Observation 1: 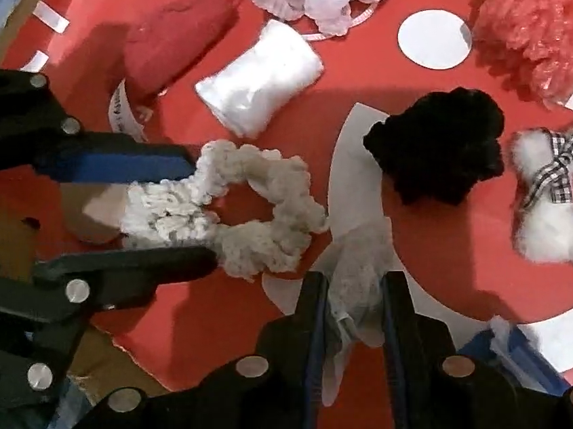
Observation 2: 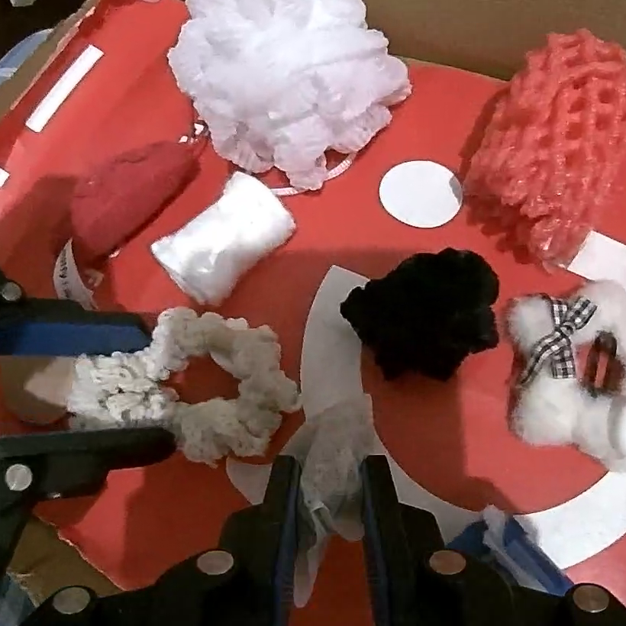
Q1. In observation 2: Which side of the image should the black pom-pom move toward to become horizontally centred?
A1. left

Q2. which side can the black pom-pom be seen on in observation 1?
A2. right

